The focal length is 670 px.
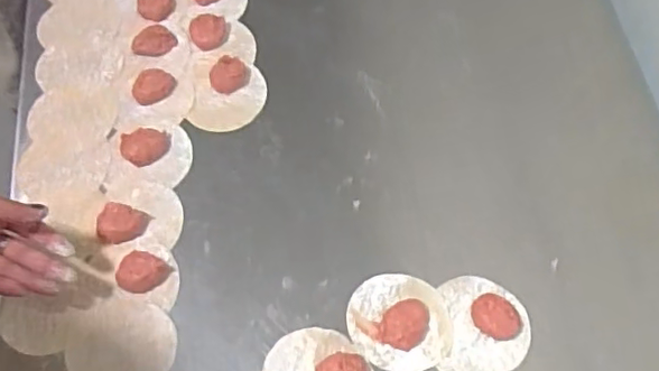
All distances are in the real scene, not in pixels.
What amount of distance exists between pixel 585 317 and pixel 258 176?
0.306m

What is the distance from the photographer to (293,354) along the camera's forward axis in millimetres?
523

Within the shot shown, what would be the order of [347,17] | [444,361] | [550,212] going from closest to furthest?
[444,361]
[550,212]
[347,17]

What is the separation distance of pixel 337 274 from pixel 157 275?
15.1cm

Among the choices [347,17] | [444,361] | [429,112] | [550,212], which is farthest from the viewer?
[347,17]

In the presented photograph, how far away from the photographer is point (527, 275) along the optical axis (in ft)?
1.843

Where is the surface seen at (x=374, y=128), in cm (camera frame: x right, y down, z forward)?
(4.3, -5.4, 64.4)

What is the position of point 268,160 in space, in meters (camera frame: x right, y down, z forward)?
(-0.058, -0.023, 0.628)

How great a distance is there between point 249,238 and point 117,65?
0.763 ft

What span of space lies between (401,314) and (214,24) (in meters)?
0.354

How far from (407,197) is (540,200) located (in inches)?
4.54

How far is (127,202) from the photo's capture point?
0.590m

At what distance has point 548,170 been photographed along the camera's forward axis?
0.608 m

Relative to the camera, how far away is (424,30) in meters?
0.706

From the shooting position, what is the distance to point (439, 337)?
1.736ft

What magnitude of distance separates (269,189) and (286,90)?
0.348 ft

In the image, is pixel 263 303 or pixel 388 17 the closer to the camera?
pixel 263 303

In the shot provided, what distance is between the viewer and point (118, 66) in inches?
26.04

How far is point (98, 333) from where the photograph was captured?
1.742 ft

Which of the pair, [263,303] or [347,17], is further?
[347,17]

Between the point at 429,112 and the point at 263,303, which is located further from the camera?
the point at 429,112

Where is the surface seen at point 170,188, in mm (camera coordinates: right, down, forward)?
(-144, 3, 598)

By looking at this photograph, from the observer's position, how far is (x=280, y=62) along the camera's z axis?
2.244ft
